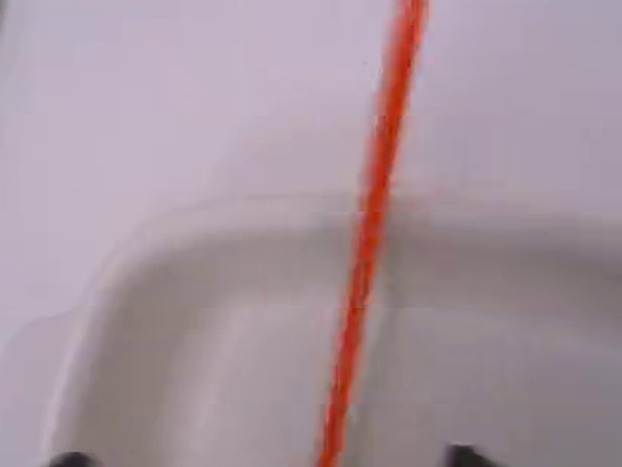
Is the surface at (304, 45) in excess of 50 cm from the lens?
No
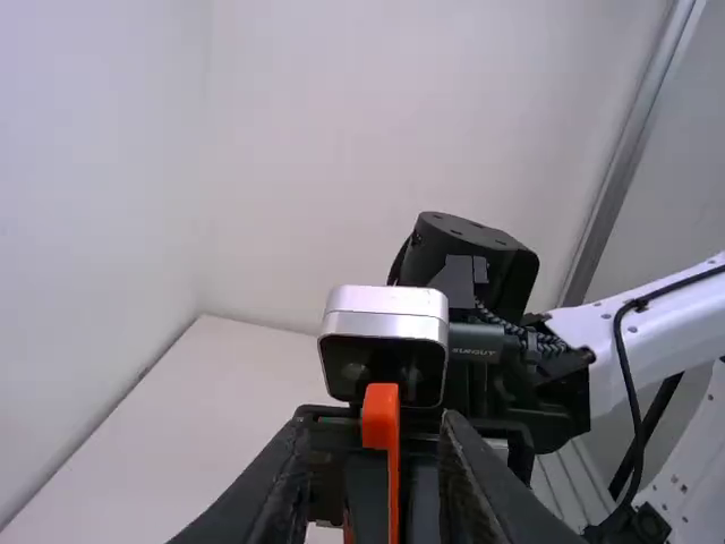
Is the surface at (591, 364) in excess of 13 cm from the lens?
Yes
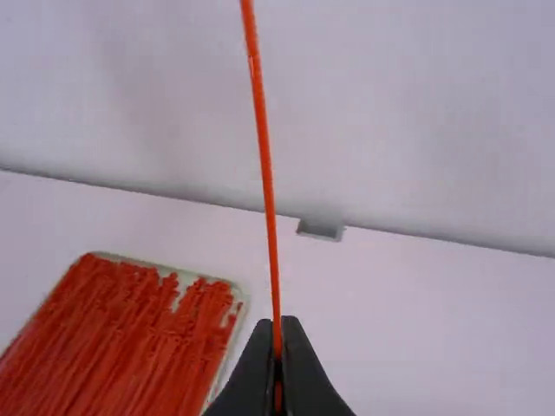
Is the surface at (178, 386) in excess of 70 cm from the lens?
No
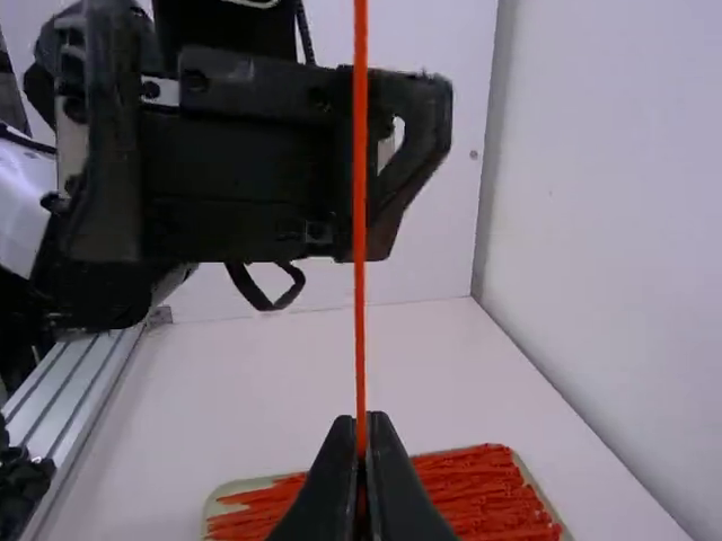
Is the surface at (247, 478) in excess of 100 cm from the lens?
No
